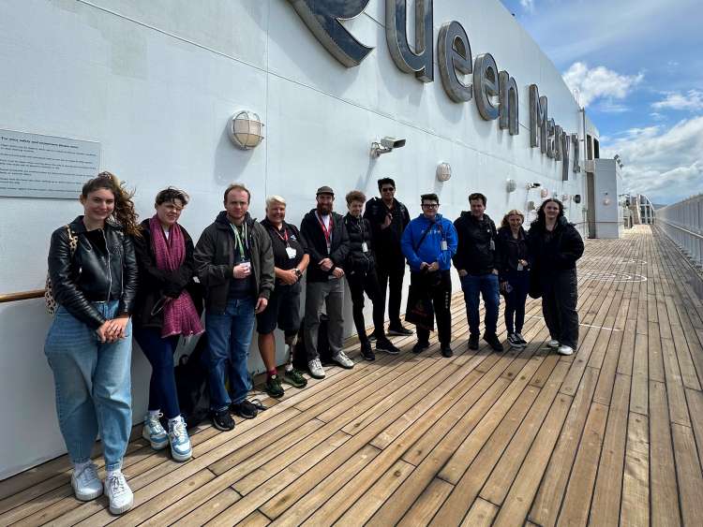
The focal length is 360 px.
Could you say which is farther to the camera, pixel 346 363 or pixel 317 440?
pixel 346 363

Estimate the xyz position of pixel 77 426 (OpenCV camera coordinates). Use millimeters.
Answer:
(-1412, 840, 1867)

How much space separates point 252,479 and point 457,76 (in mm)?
6939

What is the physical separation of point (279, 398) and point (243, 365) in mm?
477

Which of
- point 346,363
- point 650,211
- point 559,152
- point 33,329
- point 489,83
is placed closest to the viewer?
point 33,329

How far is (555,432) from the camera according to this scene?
2.42 m

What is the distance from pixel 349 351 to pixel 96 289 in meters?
2.64

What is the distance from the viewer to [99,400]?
6.11 ft

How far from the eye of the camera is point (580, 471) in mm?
2039

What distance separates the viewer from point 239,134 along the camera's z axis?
9.93ft

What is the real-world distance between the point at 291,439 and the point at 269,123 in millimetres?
2685

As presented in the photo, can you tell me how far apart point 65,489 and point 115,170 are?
191 cm

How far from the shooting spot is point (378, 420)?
8.53 ft

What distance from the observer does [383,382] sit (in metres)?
3.22

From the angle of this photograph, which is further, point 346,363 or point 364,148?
point 364,148

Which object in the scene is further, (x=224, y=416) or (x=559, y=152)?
(x=559, y=152)

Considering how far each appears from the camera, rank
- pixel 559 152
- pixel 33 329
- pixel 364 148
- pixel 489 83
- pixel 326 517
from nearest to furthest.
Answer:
pixel 326 517
pixel 33 329
pixel 364 148
pixel 489 83
pixel 559 152

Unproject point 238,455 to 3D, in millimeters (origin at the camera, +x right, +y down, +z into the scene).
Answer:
(-691, 1176, 2219)

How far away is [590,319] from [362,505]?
4.71m

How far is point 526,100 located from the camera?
10414mm

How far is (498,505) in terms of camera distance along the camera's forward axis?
5.89 ft

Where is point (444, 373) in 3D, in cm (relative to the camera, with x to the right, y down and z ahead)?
(87, 103, 339)

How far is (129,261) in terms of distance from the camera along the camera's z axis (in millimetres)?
1977
